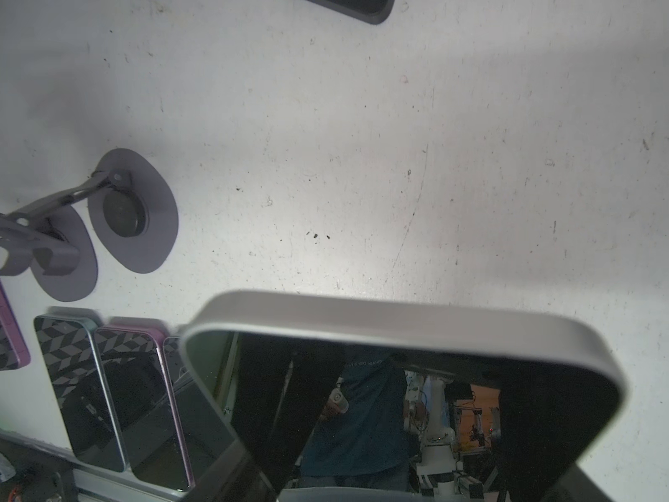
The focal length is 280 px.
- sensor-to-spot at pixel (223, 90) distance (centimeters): 19.9
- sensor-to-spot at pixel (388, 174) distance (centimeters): 16.6
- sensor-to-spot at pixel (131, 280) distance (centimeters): 25.4
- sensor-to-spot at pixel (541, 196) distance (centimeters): 13.8
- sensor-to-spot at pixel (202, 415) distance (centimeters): 24.4
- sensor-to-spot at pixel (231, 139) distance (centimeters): 20.1
